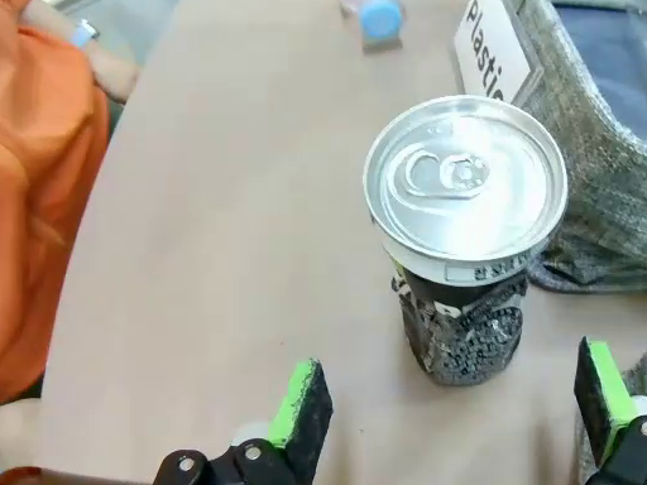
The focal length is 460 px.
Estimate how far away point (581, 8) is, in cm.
32.7
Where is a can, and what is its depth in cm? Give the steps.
Location: (465, 179)
Edges: (393, 259), (564, 207)
Size in pixels = √((564 − 393)² + (259 − 207)²) = 179 px
Actual size ≈ 4.6 cm
Distance from the camera = focal length × actual size ÷ size in pixels = 460 × 4.6 ÷ 179 = 11.8 cm
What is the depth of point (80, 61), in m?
0.381
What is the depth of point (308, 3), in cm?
39.7
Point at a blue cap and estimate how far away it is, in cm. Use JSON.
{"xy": [382, 15], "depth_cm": 31.5}
